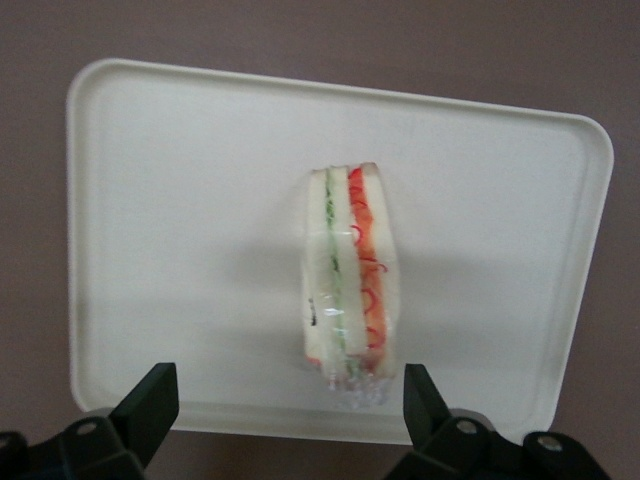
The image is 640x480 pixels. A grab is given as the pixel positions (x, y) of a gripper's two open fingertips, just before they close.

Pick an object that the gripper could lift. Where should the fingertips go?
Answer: [[286, 277], [412, 275]]

